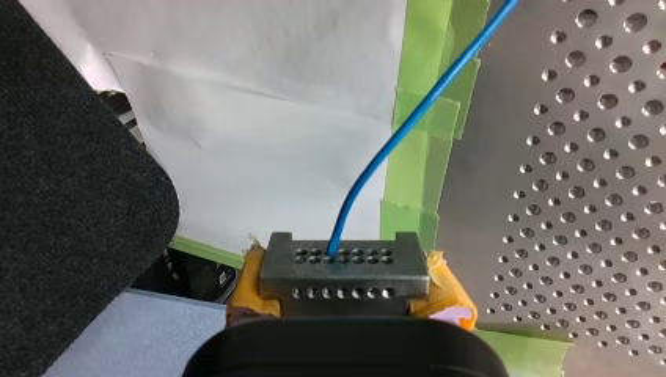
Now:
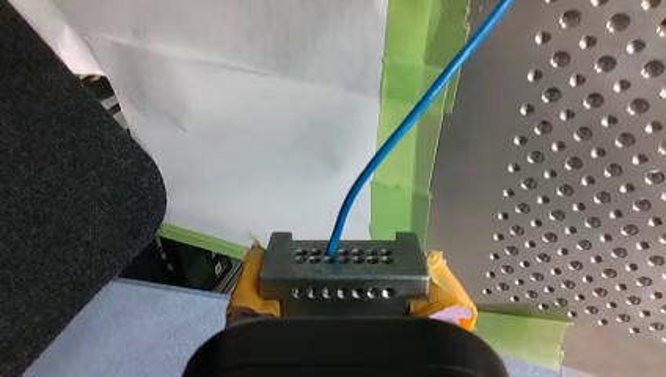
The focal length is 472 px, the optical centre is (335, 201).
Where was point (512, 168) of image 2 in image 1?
[518, 195]
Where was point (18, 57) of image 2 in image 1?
[41, 74]
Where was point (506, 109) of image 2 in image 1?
[512, 140]
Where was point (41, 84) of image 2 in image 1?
[63, 99]
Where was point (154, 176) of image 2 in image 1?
[168, 190]
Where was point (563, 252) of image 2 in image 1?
[565, 275]
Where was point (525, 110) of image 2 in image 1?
[531, 141]
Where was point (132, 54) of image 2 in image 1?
[152, 73]
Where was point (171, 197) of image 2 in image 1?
[184, 211]
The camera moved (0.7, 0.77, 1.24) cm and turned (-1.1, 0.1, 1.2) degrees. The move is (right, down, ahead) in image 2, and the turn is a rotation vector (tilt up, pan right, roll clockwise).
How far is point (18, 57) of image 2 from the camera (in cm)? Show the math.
Same point in image 1: (41, 74)
Lens distortion: small
Without the rotation = (41, 74) rotated by (1.1, -0.1, -1.2) degrees = (36, 70)
Parallax in x = 36 − 18 = 18 px
Pixels from centre = 36 − 335 = -299 px
Depth = (focal length × move right − pixels from centre × move ahead) / parallax = (472 × 0.7 − (-299) × 1.24) / 18 = (330.4 − (-370.76)) / 18 = 701.16 / 18 = 39.0 cm
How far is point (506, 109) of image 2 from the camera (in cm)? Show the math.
Same point in image 1: (512, 140)
Lens distortion: small
Without the rotation = (512, 140) rotated by (1.1, -0.1, -1.2) degrees = (510, 127)
Parallax in y = 127 − 109 = 18 px
Pixels from centre = 127 − 201 = -74 px
Depth = (focal length × move down − pixels from centre × move ahead) / parallax = (472 × 0.77 − (-74) × 1.24) / 18 = (363.44 − (-91.76)) / 18 = 455.2 / 18 = 25.3 cm
